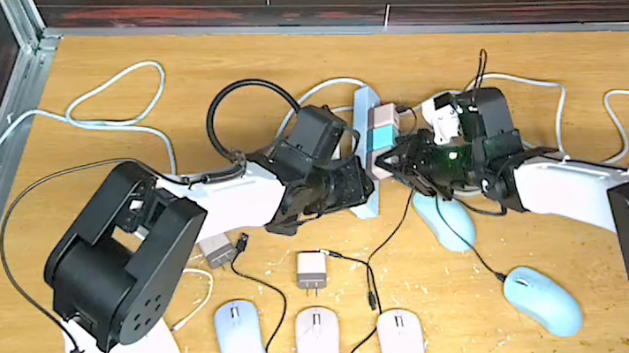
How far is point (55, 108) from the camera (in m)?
1.105
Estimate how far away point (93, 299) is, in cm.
52.0
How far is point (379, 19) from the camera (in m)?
1.242
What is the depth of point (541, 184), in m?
0.691
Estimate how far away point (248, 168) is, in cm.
69.9
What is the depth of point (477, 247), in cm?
93.5
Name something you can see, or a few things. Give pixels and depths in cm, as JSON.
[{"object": "white mouse", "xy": [239, 323], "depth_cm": 84.9}, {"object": "grey blue mouse", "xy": [534, 295], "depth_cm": 88.6}]
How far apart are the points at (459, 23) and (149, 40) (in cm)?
59.2
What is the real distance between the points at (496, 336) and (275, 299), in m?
0.302
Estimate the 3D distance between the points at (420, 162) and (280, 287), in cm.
26.5
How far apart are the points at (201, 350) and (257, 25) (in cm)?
62.6
